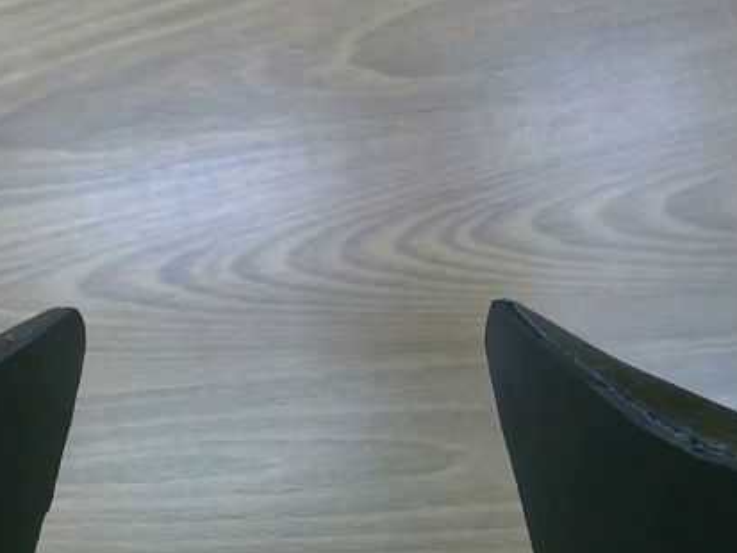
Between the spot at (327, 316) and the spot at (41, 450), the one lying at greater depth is the spot at (327, 316).
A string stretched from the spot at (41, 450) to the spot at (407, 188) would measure 15.7 centimetres.
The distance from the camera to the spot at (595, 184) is 23.8 centimetres.
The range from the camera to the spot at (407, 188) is 24.8 centimetres.
